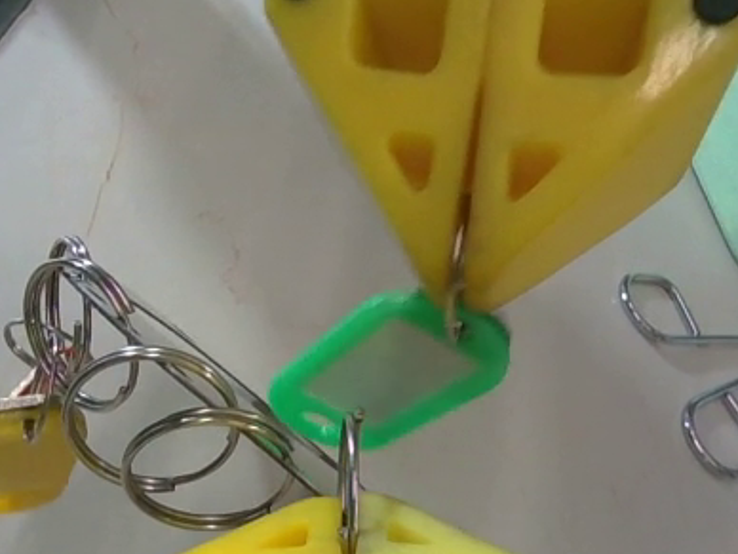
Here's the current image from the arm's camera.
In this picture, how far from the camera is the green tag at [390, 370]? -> 10 cm
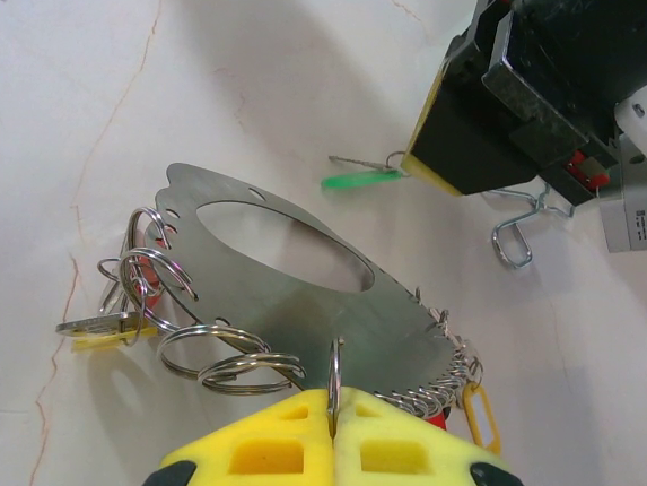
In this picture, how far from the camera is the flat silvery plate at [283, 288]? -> 20 cm
